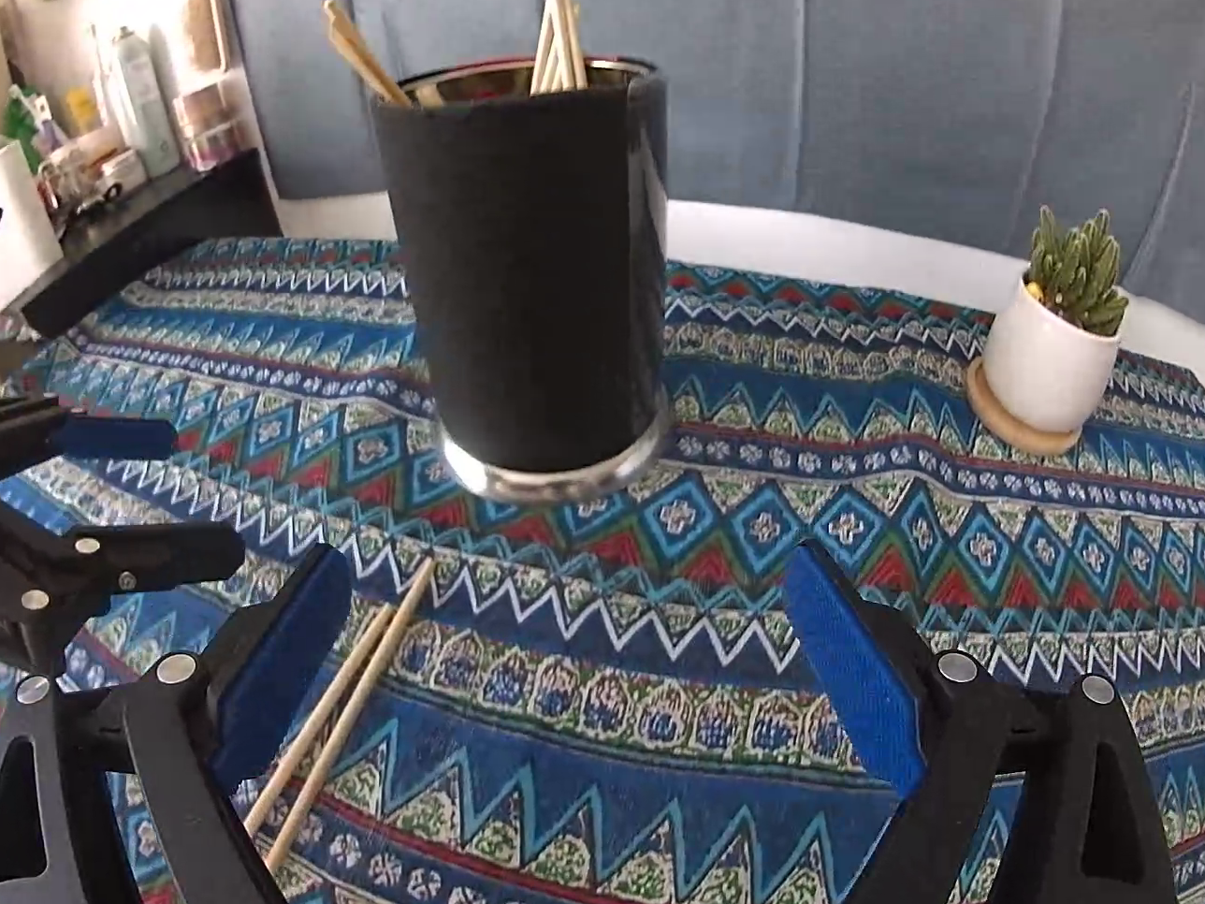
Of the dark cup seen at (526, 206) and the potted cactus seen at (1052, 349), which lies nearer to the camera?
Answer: dark cup
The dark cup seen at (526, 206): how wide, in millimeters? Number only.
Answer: 94
